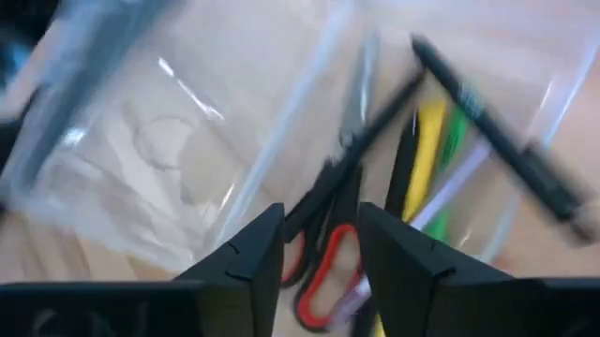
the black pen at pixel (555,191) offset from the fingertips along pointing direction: 4.3 cm
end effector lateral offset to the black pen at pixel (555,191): Right: 11.9 cm
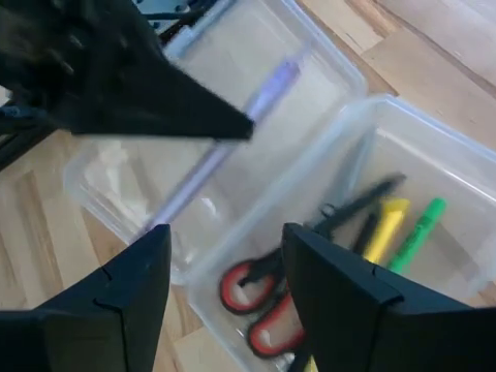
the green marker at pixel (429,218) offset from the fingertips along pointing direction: 11.6 cm
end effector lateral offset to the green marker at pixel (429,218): Right: 15.0 cm
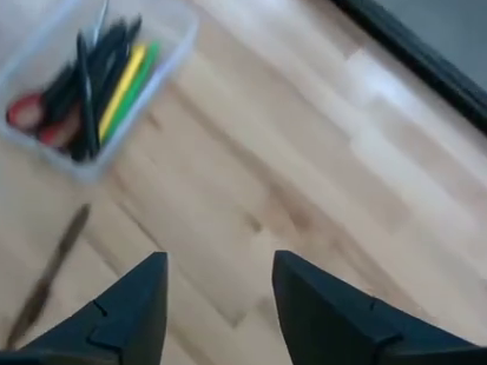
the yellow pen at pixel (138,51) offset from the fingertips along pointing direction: 34.1 cm
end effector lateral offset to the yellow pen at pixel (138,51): Left: 6.7 cm
